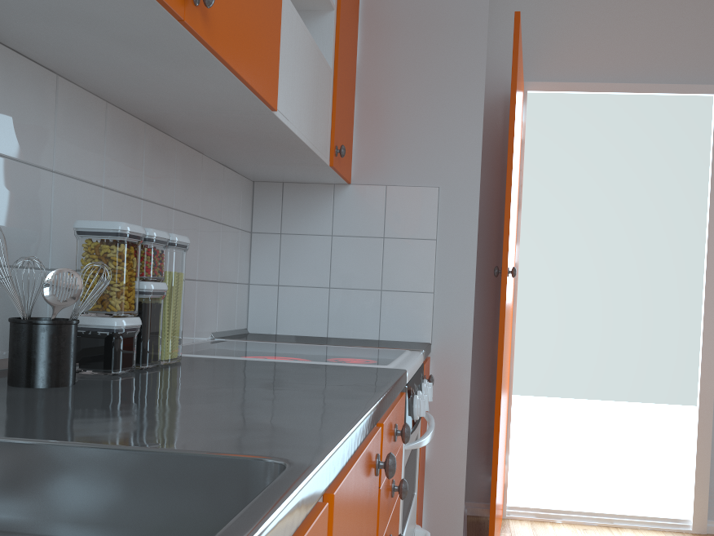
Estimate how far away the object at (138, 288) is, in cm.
136.9
